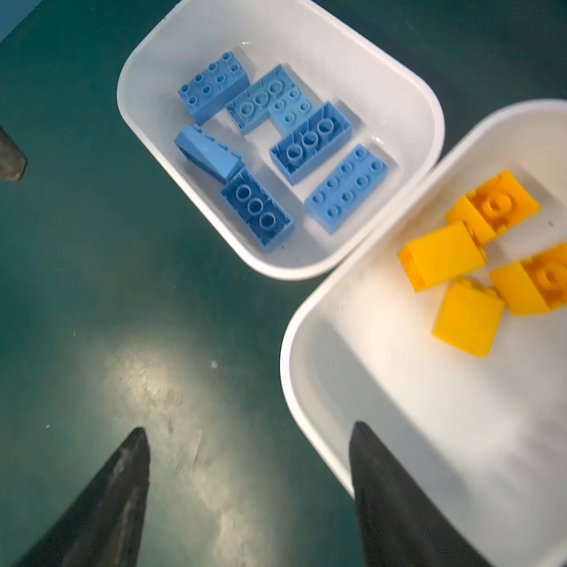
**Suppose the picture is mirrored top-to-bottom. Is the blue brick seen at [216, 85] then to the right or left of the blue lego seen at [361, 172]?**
Left

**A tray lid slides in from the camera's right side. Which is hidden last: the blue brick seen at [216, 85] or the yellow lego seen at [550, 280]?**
The blue brick

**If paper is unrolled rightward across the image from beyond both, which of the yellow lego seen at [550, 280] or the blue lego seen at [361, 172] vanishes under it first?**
The blue lego

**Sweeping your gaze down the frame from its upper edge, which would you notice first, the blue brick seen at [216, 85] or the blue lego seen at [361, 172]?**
The blue brick

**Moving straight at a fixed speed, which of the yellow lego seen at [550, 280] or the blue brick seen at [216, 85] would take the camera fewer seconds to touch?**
The yellow lego

